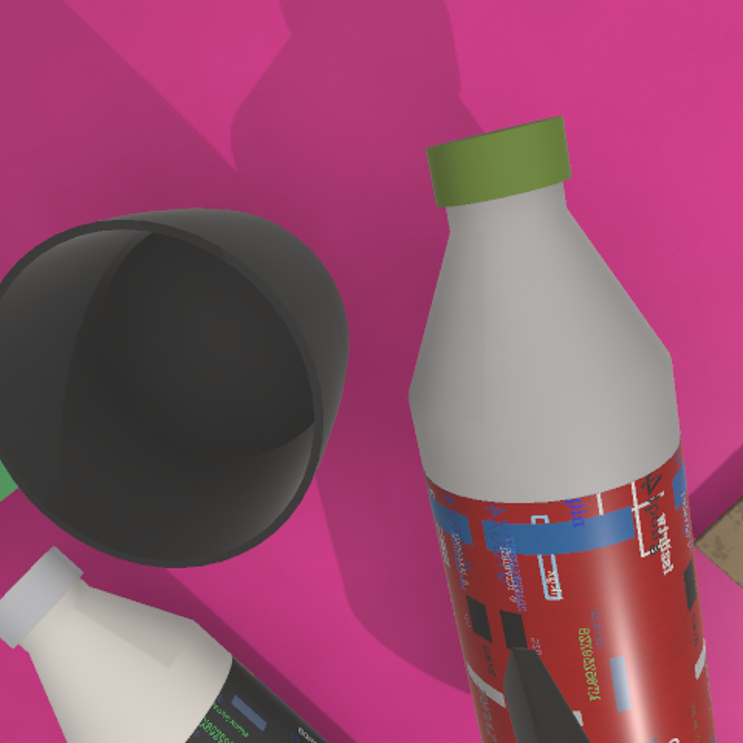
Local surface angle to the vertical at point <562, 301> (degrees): 56
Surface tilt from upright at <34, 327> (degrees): 3
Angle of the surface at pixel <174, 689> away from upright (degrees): 30
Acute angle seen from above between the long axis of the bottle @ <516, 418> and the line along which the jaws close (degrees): 76
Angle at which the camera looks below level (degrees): 70
